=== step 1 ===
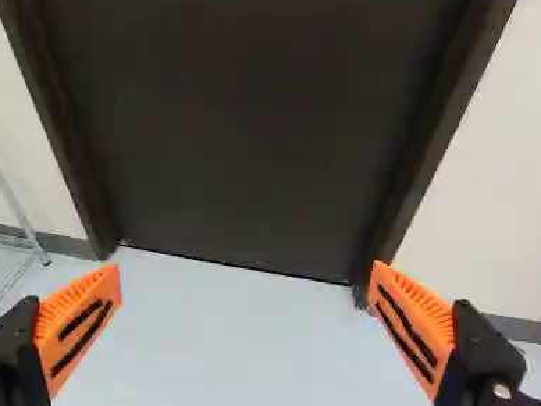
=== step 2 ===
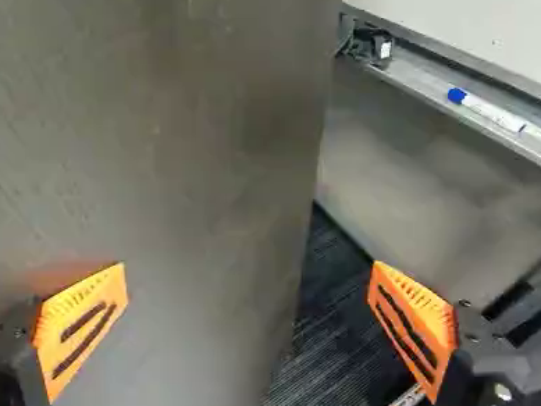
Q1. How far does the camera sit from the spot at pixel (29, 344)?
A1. 0.109 meters

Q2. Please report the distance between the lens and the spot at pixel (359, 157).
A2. 0.975 meters

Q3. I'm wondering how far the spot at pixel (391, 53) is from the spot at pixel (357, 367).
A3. 0.804 meters

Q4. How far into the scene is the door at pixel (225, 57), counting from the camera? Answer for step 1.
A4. 0.757 meters

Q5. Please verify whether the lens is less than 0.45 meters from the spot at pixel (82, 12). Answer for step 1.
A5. nope

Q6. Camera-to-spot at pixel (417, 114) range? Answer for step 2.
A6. 0.764 meters

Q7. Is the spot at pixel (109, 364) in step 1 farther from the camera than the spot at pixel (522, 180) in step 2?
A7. yep

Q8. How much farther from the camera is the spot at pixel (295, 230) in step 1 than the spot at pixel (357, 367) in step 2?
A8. 0.153 meters

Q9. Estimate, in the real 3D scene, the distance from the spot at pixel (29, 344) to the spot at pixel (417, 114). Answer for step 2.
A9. 0.809 meters

